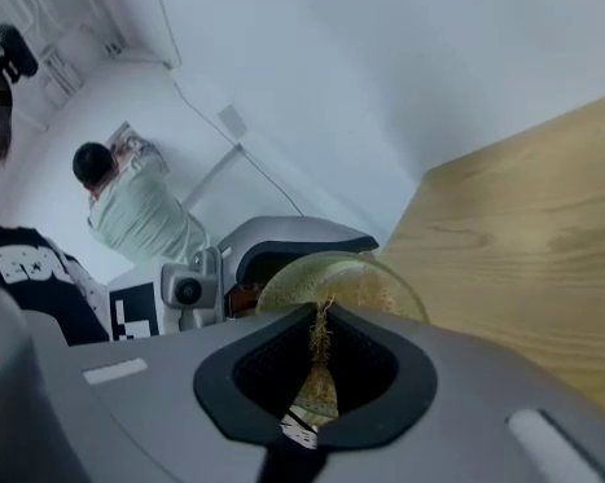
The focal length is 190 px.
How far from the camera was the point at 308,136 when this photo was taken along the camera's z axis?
0.719 metres

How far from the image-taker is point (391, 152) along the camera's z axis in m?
0.511

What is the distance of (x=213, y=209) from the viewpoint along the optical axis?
106.0 centimetres

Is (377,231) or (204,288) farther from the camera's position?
(377,231)

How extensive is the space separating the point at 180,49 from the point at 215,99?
36.1cm

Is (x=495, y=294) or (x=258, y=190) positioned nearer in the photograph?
(x=495, y=294)

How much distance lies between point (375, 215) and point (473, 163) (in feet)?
2.080

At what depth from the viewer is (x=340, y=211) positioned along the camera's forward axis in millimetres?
1158

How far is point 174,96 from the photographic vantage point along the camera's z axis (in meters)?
0.927

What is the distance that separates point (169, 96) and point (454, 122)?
150.3 centimetres

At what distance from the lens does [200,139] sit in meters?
0.980

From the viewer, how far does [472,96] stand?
225mm

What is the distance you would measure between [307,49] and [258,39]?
0.648 feet

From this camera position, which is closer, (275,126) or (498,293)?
(498,293)

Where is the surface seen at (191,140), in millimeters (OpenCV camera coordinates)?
(-665, -560, 974)

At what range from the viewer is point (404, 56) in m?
0.246

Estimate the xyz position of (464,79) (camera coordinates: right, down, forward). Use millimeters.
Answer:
(294, -286, 209)

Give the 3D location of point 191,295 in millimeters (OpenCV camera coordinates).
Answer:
(-79, 40, 133)

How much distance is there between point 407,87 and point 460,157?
21.8 centimetres

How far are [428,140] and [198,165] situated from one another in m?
1.108

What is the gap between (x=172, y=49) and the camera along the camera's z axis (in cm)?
70.2

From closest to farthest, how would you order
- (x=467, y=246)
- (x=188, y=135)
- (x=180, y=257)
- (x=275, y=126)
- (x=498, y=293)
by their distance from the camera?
(x=498, y=293) < (x=467, y=246) < (x=180, y=257) < (x=275, y=126) < (x=188, y=135)

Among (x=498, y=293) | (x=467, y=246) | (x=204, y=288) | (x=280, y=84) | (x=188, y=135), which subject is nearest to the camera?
(x=204, y=288)
